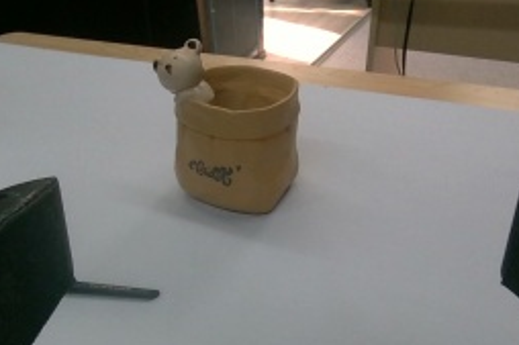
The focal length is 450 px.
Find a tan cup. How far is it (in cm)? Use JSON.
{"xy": [240, 148], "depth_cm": 26.7}
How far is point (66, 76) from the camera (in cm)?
52.0
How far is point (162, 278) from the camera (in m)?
0.258
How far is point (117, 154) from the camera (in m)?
0.374
